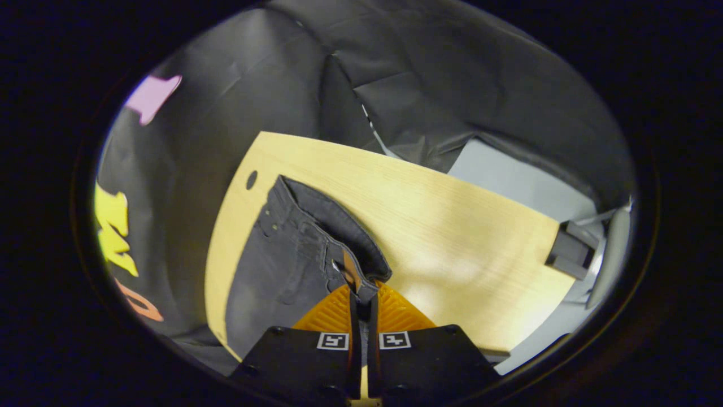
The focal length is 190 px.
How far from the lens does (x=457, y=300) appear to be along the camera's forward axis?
13.8 cm

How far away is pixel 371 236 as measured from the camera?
0.660 ft

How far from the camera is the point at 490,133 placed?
780 millimetres

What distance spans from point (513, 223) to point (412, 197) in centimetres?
11.7

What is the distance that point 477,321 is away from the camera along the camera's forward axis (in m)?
0.12

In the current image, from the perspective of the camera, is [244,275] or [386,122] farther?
[386,122]

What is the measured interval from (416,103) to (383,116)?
182 mm

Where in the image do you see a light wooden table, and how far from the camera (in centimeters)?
[452, 226], 16.6 centimeters

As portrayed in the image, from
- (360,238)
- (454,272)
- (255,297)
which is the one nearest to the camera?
(454,272)

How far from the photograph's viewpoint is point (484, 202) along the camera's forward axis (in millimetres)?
158

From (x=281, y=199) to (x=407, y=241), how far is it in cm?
21.2

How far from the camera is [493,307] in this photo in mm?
118

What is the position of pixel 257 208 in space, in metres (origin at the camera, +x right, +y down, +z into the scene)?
(-0.216, 0.001, 0.329)

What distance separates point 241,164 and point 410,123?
2.689 feet

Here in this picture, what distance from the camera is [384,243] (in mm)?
192

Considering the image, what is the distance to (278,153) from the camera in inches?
13.82

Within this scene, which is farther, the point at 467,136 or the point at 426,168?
the point at 467,136

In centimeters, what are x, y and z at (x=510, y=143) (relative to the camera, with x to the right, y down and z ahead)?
(91.8, -44.9, 77.4)

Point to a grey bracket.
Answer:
(570, 251)
